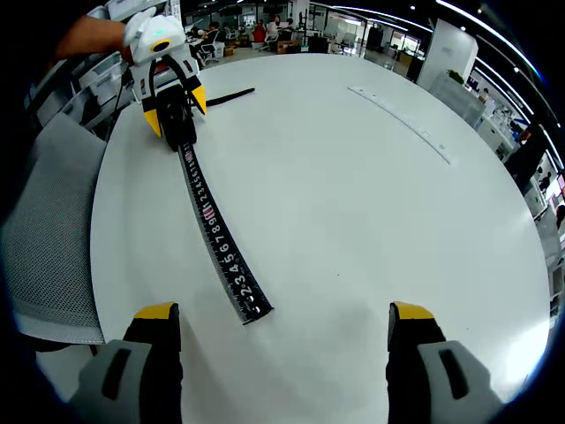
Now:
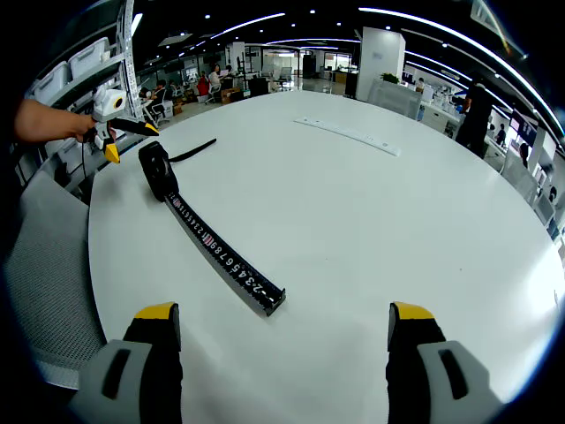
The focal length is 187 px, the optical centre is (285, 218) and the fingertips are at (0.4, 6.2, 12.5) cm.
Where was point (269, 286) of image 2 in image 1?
[259, 294]
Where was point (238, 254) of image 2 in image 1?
[235, 243]
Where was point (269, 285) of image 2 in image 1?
[259, 293]
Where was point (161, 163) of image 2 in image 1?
[177, 111]
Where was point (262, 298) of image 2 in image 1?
[247, 306]
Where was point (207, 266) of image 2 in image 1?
[202, 243]
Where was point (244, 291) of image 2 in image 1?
[231, 291]
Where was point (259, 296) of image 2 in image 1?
[245, 302]
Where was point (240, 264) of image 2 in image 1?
[235, 255]
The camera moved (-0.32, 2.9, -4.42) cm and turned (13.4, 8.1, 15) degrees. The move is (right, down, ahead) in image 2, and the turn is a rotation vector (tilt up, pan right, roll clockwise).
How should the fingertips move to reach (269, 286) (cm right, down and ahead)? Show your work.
Match in image 1: (259, 294)
Lens distortion: small
With the camera's turn undone = (259, 294) rotated by (-13.4, -8.1, -15) degrees = (256, 363)
Parallax in y = 363 − 286 = 77 px
Pixels from centre = 363 − 218 = 145 px
Depth = (focal length × move down − pixels from centre × move ahead) / parallax = (187 × 2.9 − 145 × (-4.42)) / 77 = (542.3 − (-640.9)) / 77 = 1183.2 / 77 = 15.4 cm
Right of the camera ≈ -1.4 cm
Down from the camera ≈ 5.9 cm
From the fingertips = (right, down, depth) − fingertips = (-1.4, 5.9, 15.4) − (0.4, 6.2, 12.5) = (-1.8, -0.3, 2.9) cm
Is that point where the fingertips would close? no
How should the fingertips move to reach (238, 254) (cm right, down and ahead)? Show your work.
Match in image 1: (235, 243)
Lens distortion: small
With the camera's turn undone = (235, 243) rotated by (-13.4, -8.1, -15) degrees = (216, 310)
Parallax in y = 310 − 254 = 56 px
Pixels from centre = 310 − 218 = 92 px
Depth = (focal length × move down − pixels from centre × move ahead) / parallax = (187 × 2.9 − 92 × (-4.42)) / 56 = (542.3 − (-406.64)) / 56 = 948.94 / 56 = 16.9 cm
Right of the camera ≈ -4.4 cm
Down from the camera ≈ 3.4 cm
From the fingertips = (right, down, depth) − fingertips = (-4.4, 3.4, 16.9) − (0.4, 6.2, 12.5) = (-4.8, -2.8, 4.4) cm
Is that point where the fingertips would close? no
